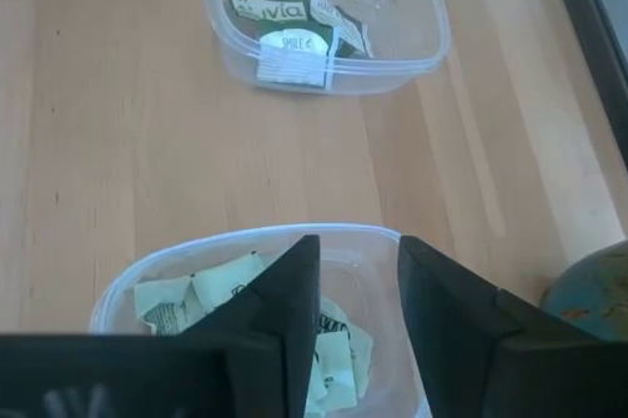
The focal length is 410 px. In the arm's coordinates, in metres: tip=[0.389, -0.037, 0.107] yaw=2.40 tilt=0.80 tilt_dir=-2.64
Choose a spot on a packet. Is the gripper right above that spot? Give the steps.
Packet: pixel (284, 6)
Spot straight below the gripper: (271, 309)
Error right in the picture ≈ -0.006 m (as if seen from straight overhead; perspective puts the point's pixel right of the landing spot)
Error up in the picture ≈ 0.180 m
Picture right, in the arm's axes = (cos(yaw), sin(yaw)) = (cos(2.40), sin(2.40)) = (-0.737, 0.675)
Picture up, in the arm's axes = (-sin(yaw), cos(yaw)) = (-0.675, -0.737)
Move = error right × picture right + error up × picture up = -0.006 × (-0.737, 0.675) + 0.180 × (-0.675, -0.737) = (-0.117, -0.137) m
New position = tip + move = (0.389, -0.037) + (-0.117, -0.137) = (0.272, -0.174) m
Distance to move = √((-0.117)² + (-0.137)²) = 0.180 m
Lined up (within 0.02 m)? 0.180 ≥ 0.02, so no
